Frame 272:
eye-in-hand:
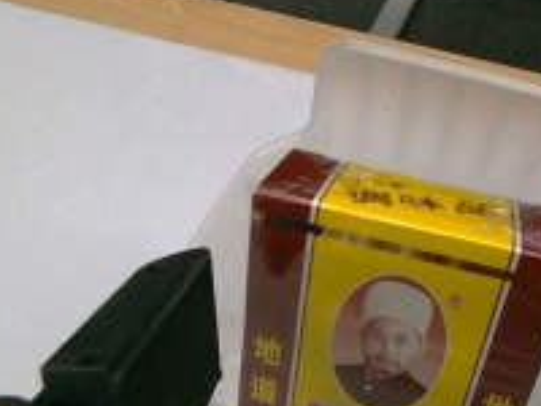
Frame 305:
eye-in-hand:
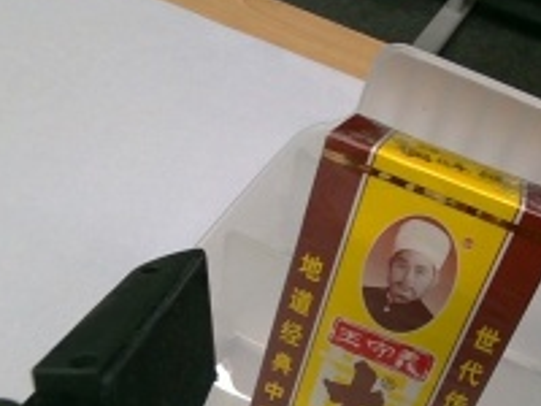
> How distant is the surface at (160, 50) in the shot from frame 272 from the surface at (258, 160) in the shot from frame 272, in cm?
I'd say 16.8cm.
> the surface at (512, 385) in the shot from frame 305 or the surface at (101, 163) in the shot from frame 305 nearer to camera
The nearer one is the surface at (512, 385) in the shot from frame 305.
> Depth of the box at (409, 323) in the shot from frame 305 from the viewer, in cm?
Close to 14.6cm.
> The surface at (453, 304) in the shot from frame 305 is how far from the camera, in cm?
Estimated at 13.9cm.
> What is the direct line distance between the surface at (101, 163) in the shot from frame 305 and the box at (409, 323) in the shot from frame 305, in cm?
Close to 20.0cm.
